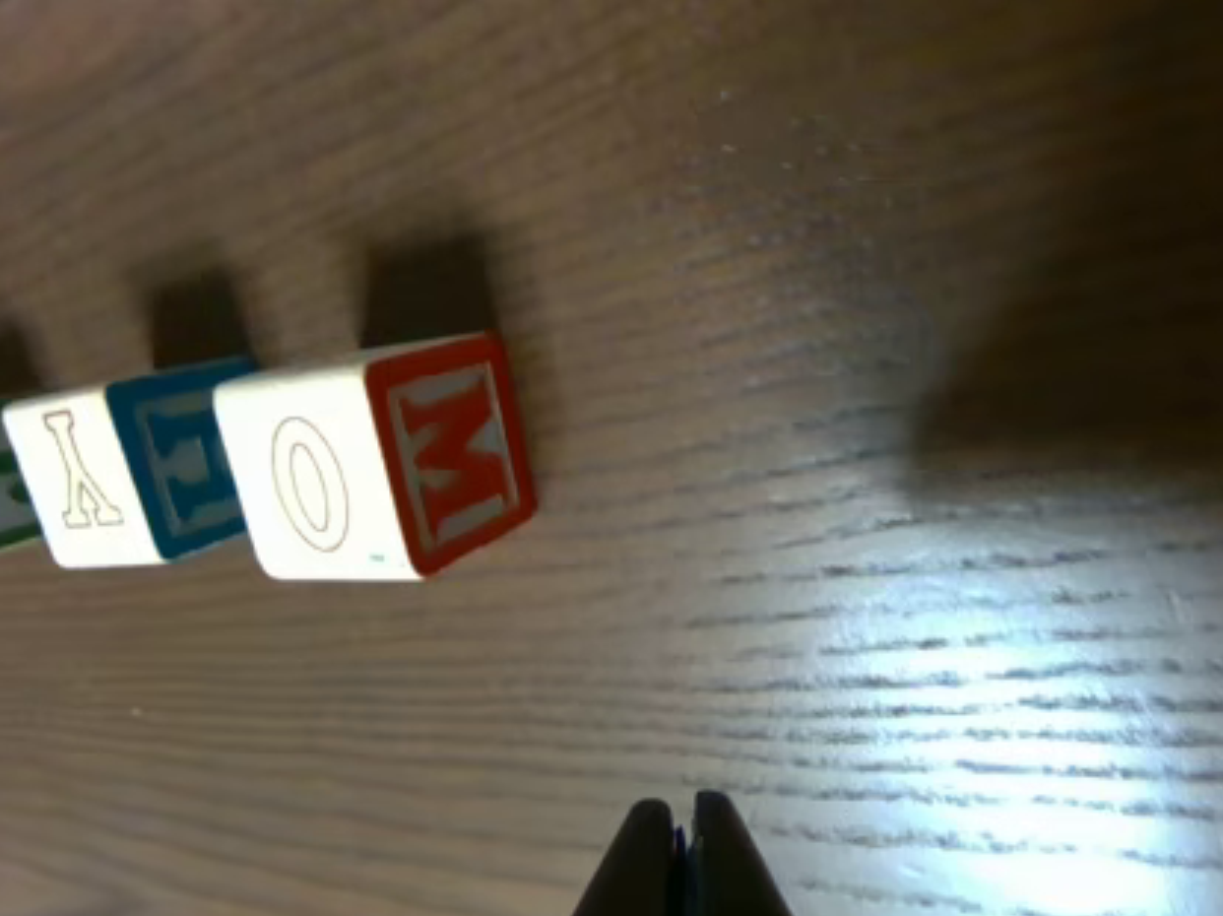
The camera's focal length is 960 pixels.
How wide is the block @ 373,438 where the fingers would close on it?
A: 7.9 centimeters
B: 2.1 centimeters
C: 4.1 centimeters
C: 4.1 centimeters

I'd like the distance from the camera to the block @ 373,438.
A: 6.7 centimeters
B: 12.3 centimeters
B: 12.3 centimeters

